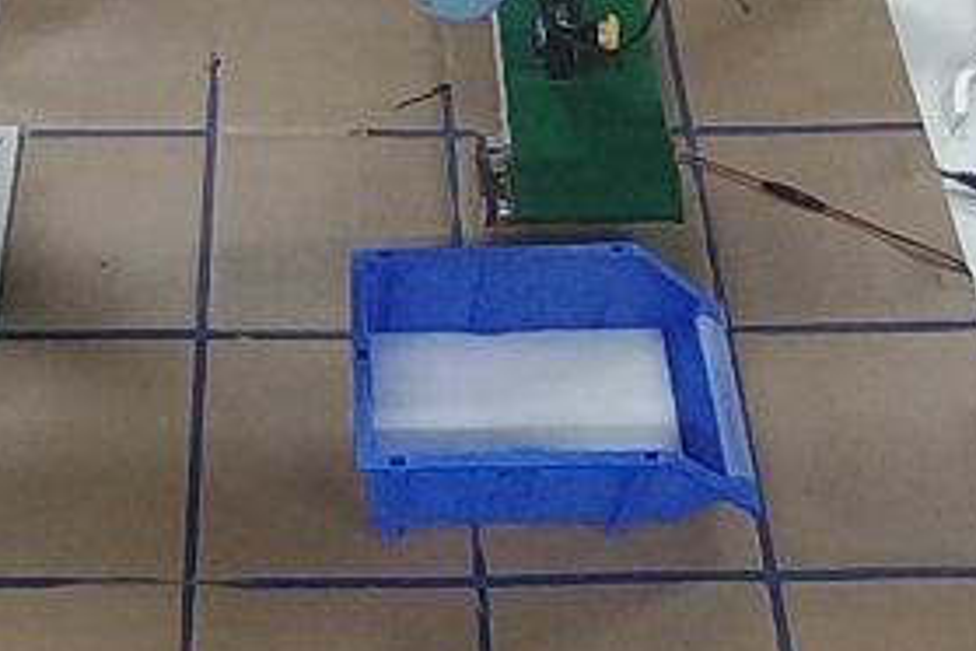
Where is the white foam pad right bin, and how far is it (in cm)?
(456, 390), 111.6 cm
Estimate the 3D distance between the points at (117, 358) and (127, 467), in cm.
11.0
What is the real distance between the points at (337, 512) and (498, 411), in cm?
16.2
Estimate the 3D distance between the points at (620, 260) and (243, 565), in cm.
40.1
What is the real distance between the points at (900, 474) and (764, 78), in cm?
45.6
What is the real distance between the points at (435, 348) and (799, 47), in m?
0.55
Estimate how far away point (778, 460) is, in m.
1.11
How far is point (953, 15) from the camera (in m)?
1.47
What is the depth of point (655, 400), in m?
1.10
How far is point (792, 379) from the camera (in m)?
1.15
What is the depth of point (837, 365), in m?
1.16
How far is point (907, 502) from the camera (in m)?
1.09
